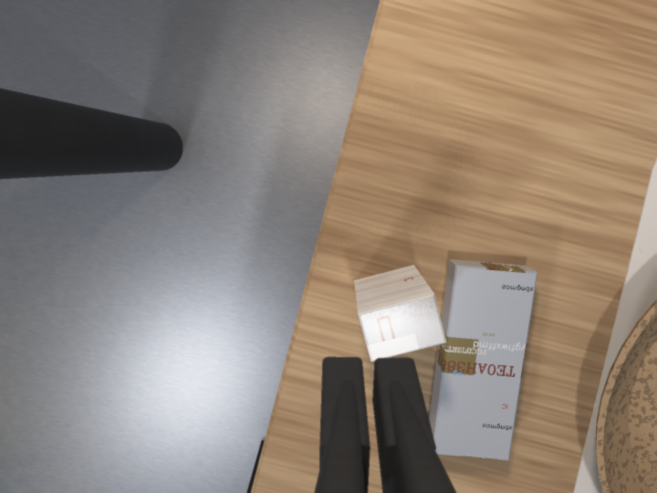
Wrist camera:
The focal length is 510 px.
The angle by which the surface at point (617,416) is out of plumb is 56 deg.
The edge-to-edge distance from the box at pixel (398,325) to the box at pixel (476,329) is 0.4 inches.
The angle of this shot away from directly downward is 10 deg.
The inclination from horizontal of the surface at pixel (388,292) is 90 deg.
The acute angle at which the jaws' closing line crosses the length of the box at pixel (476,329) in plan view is 86 deg.
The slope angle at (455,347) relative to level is 0 deg.
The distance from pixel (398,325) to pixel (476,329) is 2.3 inches.
